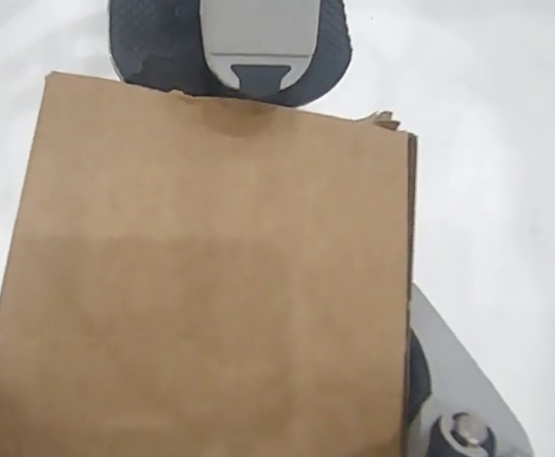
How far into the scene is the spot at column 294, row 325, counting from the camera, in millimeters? About 91 mm
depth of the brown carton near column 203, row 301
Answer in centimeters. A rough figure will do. About 9 cm
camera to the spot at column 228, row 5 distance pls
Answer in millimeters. About 87 mm
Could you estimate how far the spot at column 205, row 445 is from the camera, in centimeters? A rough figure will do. About 8 cm
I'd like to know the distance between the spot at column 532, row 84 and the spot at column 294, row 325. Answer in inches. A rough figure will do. About 8 in
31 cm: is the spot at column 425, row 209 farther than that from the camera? No
